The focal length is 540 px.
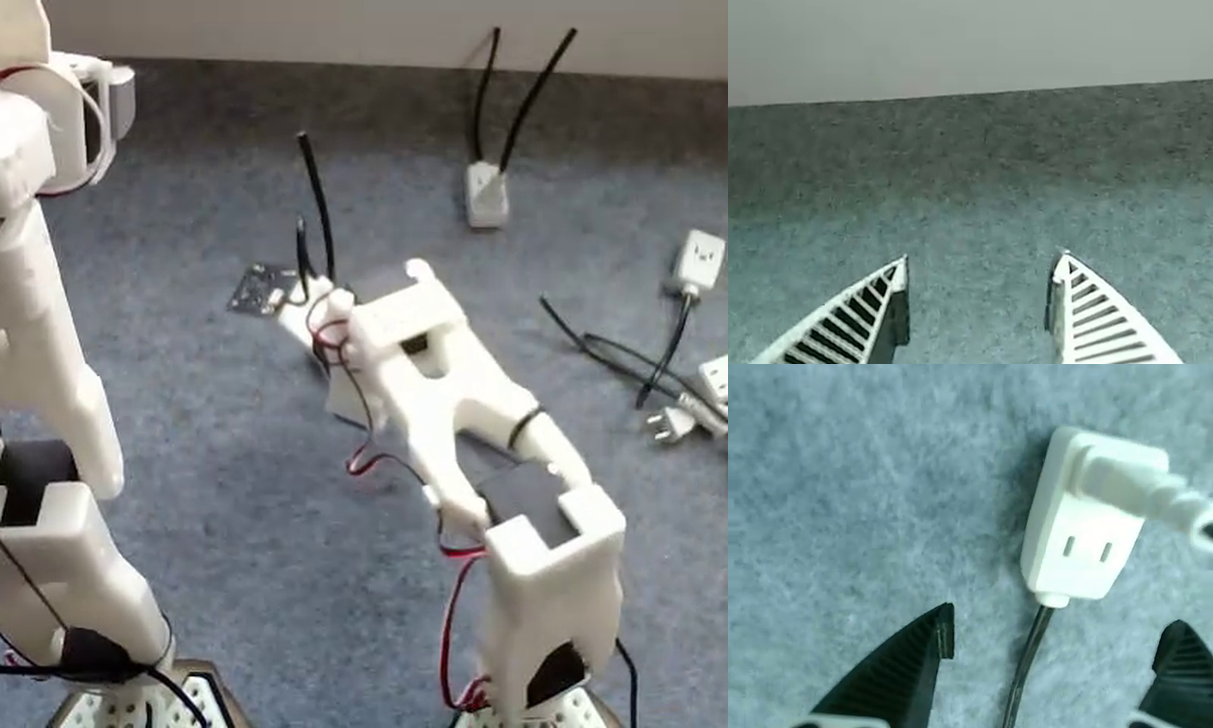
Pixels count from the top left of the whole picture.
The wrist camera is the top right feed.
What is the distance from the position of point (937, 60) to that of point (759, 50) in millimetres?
142

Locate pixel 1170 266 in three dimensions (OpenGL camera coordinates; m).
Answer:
(0.134, -0.057, -0.370)

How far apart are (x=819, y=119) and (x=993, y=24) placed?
16.6 centimetres

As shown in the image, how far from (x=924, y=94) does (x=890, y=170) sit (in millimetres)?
86

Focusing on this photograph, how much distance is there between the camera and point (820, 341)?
3.89 inches

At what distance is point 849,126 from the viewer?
44.9 centimetres

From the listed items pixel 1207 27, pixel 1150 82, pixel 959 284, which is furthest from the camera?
pixel 1150 82

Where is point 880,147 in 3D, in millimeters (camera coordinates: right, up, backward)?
(-73, 28, -436)

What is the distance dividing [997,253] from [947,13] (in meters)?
0.18

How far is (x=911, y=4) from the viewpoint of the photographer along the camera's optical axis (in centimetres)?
39.2

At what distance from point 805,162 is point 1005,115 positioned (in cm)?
16.8

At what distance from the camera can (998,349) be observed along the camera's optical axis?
34.8 cm

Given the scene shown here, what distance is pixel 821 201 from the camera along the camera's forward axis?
0.41m

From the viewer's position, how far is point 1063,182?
0.41 meters

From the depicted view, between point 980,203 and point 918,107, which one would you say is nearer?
point 980,203

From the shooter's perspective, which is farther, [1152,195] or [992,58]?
[992,58]

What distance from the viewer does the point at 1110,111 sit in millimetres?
438

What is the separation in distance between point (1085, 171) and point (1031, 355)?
144 millimetres

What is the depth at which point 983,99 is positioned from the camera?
1.487ft

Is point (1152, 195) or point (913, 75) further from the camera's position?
point (913, 75)

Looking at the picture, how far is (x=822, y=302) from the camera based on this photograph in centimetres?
37.2

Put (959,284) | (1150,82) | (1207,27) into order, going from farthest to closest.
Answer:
1. (1150,82)
2. (1207,27)
3. (959,284)

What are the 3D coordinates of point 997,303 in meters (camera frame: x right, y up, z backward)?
(0.018, -0.082, -0.364)
